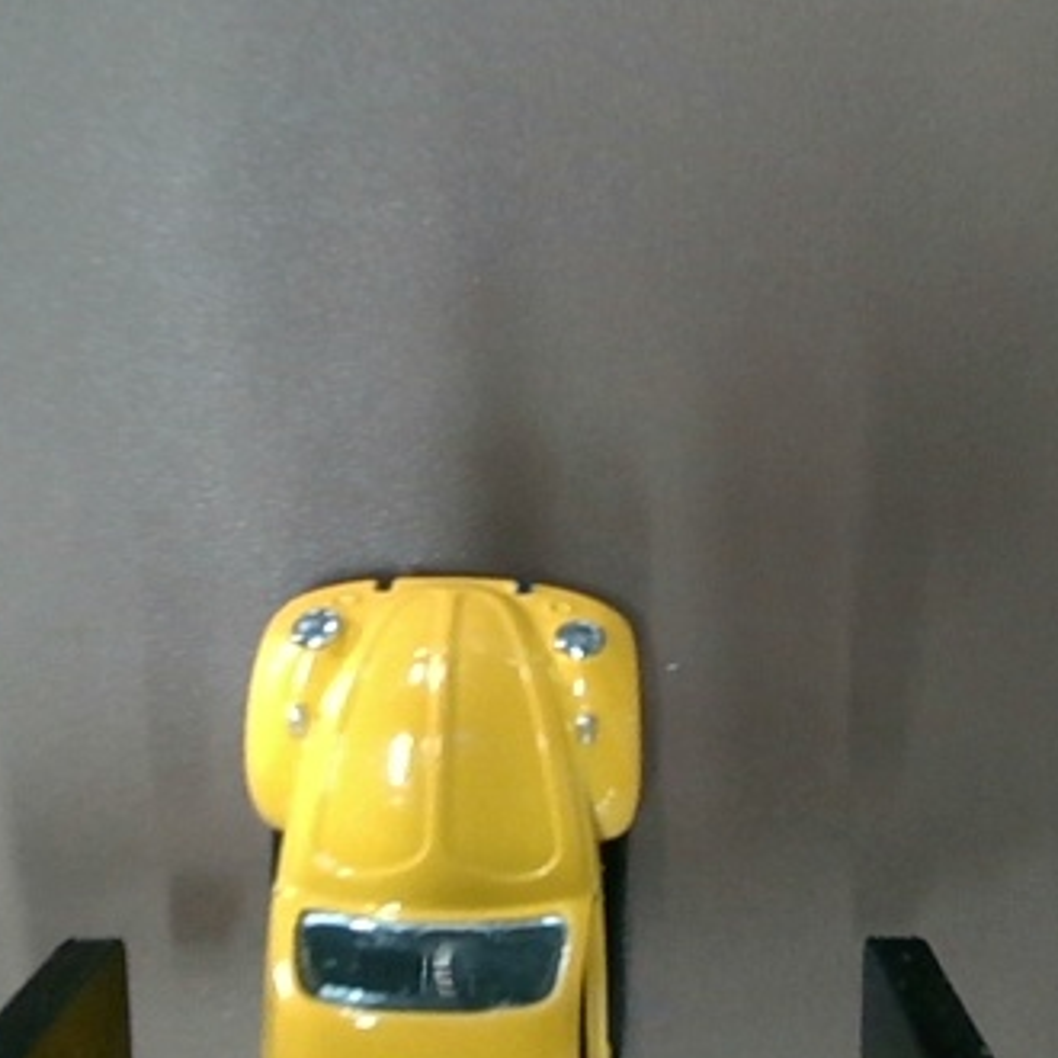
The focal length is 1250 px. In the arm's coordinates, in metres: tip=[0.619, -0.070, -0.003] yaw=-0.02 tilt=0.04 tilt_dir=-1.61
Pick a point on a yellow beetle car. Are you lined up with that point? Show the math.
Yellow beetle car: pixel (444, 726)
Where the gripper would land: (499, 961)
Gap right in the image ~ -0.004 m
Gap up in the image ~ 0.038 m
Image right, in the arm's axes = (cos(yaw), sin(yaw)) = (cos(-0.02), sin(-0.02)) = (1.000, -0.020)
Image up, in the arm's axes = (-sin(yaw), cos(yaw)) = (0.020, 1.000)
Move = gap right * image right + gap up * image up = -0.004 * (1.000, -0.020) + 0.038 * (0.020, 1.000) = (-0.003, 0.038) m
New position = tip + move = (0.619, -0.070) + (-0.003, 0.038) = (0.616, -0.032) m
Length of the move = sqrt((-0.003)**2 + 0.038**2) = 0.038 m
Lined up (within 0.02 m)? 0.038 >= 0.02, so no
